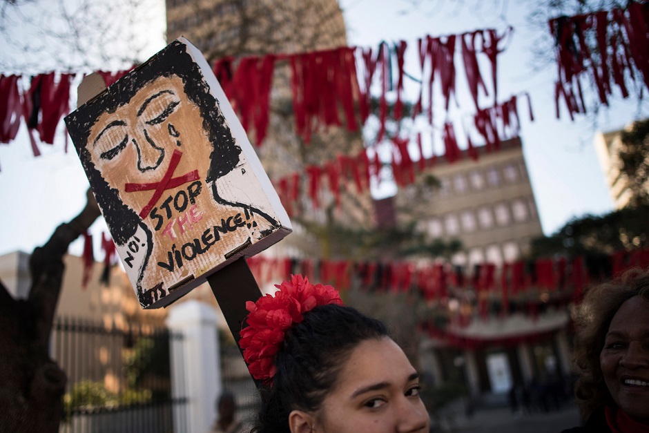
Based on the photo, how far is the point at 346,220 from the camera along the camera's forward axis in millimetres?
24703

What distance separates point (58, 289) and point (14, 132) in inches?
52.5

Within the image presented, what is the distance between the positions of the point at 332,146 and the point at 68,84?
1081 centimetres

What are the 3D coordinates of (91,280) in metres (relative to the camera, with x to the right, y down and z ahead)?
(-6.52, 1.80, 14.66)

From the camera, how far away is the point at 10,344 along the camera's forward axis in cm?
244

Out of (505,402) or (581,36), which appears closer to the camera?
(581,36)

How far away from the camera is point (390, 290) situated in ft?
41.7

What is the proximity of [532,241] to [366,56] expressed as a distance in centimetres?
1681

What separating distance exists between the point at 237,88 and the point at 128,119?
110 inches

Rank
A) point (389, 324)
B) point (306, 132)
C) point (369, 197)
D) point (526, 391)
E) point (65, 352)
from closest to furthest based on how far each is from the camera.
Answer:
point (389, 324) < point (306, 132) < point (65, 352) < point (526, 391) < point (369, 197)

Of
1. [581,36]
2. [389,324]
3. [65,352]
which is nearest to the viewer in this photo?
[389,324]

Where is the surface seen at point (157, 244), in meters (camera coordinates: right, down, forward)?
(-0.56, 0.09, 1.74)

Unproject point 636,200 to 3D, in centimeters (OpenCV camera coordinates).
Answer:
(507, -26, 852)

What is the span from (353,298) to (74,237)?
12.5 metres

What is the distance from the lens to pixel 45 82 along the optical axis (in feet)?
12.8

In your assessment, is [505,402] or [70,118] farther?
[505,402]

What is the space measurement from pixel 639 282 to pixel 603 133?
574cm

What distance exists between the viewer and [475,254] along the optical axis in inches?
1548

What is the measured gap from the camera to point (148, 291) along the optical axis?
1737 mm

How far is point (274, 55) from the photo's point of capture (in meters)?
4.55

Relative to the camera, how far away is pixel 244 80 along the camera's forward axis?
14.9ft

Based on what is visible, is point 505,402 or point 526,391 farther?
point 505,402

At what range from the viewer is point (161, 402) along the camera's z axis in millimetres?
7387
